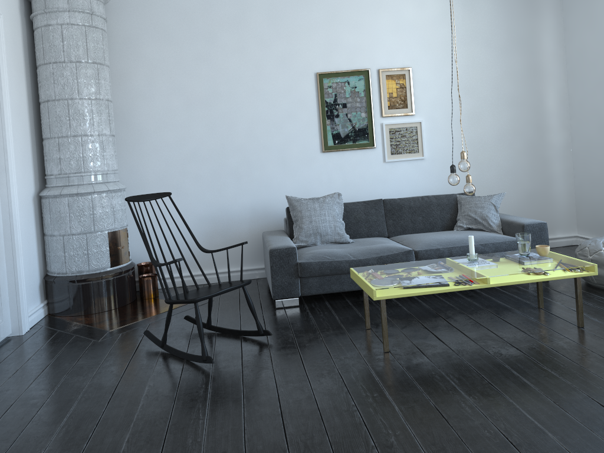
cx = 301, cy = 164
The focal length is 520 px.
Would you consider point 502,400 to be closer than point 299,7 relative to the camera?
Yes

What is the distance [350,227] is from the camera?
4.89 meters

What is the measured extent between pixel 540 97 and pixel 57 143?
4.83 m

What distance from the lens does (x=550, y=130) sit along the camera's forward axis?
563 cm

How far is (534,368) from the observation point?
8.84ft

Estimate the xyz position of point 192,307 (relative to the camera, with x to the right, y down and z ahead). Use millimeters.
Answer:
(-917, 1193, 4352)

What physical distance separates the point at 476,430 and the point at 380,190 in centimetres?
335

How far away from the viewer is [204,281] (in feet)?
16.9

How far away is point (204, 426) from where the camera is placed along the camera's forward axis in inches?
92.9

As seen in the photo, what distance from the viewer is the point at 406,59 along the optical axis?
5418mm

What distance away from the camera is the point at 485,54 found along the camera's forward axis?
5.53m

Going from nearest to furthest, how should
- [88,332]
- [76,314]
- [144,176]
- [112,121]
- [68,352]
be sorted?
[68,352] → [88,332] → [76,314] → [112,121] → [144,176]

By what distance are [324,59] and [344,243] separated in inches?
75.3

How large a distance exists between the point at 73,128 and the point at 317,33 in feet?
8.18

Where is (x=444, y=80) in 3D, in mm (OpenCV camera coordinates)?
(1501, -886, 5471)

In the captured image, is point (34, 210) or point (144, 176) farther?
point (144, 176)

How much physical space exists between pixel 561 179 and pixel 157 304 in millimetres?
4357

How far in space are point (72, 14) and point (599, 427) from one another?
4555 millimetres

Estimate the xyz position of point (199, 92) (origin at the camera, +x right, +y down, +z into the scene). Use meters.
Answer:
(-1.01, -0.72, 5.15)

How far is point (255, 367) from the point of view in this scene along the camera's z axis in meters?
2.99

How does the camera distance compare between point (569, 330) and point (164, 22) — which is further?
point (164, 22)

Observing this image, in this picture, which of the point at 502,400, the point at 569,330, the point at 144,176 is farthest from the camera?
the point at 144,176

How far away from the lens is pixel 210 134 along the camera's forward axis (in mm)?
5162
